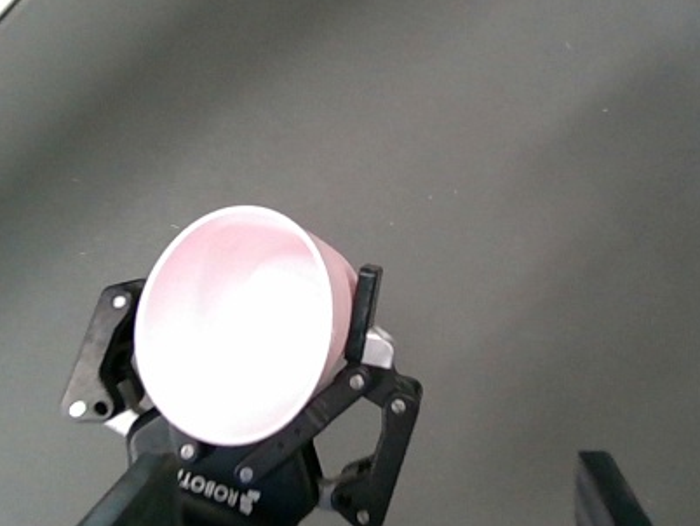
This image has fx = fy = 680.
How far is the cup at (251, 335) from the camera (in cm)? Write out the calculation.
Real size ≈ 7.7 cm
Opposite edges: (154, 269), (325, 386)
Size in pixels = sqrt((325 - 154)^2 + (386 - 269)^2) = 207 px
Depth = focal length * real size / size in pixels = 680 * 7.7 / 207 = 25.3 cm
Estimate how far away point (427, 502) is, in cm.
66.1
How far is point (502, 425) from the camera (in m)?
0.633
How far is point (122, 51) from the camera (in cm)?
60.9
